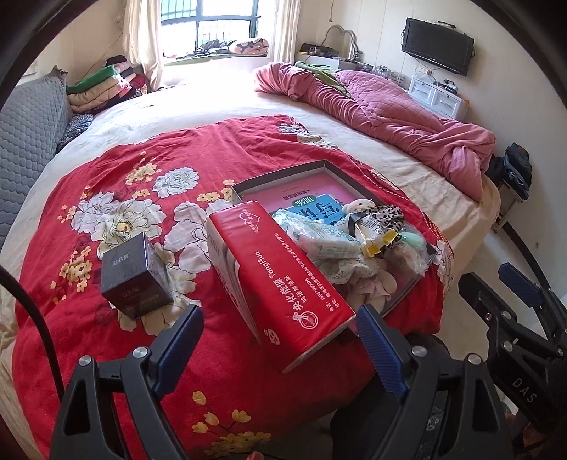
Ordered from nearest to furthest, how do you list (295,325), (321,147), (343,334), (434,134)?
(295,325)
(343,334)
(321,147)
(434,134)

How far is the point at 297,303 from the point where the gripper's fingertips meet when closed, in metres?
0.05

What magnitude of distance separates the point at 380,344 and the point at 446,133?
35.24 inches

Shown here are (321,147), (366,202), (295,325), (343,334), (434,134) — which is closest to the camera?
(295,325)

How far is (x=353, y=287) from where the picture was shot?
10.13 inches

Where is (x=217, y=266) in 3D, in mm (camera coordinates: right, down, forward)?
(-75, 22, 250)

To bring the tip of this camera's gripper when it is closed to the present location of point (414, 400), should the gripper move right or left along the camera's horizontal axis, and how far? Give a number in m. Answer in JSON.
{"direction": "right", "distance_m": 0.042}

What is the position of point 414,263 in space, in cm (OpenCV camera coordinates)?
(17.7, 2.0, 25.0)

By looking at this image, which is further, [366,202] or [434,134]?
[434,134]

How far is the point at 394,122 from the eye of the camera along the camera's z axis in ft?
2.07

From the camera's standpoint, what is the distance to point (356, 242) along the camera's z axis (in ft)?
0.78

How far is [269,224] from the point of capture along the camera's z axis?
0.24 metres

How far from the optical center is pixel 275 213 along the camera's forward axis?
12.86 inches

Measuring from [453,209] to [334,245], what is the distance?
482 millimetres

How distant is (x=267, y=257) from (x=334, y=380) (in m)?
0.17

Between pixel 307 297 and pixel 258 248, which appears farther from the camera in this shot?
pixel 258 248

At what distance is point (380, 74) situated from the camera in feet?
5.63

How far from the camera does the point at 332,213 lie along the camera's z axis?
374 millimetres

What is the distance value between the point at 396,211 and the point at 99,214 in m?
0.57

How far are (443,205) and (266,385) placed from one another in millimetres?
577

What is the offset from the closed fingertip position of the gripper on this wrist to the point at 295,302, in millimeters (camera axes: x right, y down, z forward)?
(12, 11, 49)

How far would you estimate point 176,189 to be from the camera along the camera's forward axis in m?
0.39

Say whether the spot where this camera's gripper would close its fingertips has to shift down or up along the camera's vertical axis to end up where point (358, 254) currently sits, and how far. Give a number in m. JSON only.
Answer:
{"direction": "up", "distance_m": 0.026}

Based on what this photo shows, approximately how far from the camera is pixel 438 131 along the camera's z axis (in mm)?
643

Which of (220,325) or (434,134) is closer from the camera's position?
(220,325)

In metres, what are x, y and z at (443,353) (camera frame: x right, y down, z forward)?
(0.238, 0.155, 0.225)

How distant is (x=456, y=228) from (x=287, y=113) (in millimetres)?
711
